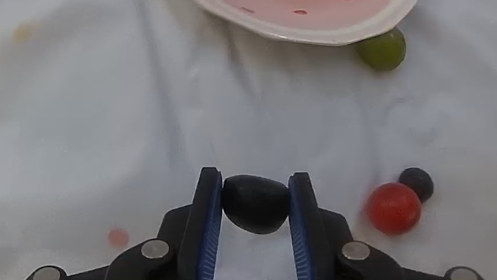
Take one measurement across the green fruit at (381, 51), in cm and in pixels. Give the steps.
Physical size ≈ 2.4 cm
Opposite edges: (376, 36), (389, 71)
Size in pixels = sqrt((389 - 376)^2 + (71 - 36)^2) = 37 px
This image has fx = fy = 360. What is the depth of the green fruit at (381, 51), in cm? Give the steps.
Depth = focal length * physical size / size in pixels = 360 * 2.4 / 37 = 23.4 cm
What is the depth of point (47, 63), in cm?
17.5
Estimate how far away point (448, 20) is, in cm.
24.3
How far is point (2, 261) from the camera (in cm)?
13.6
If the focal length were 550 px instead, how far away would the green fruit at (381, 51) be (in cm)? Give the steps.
Depth = focal length * physical size / size in pixels = 550 * 2.4 / 37 = 35.7 cm
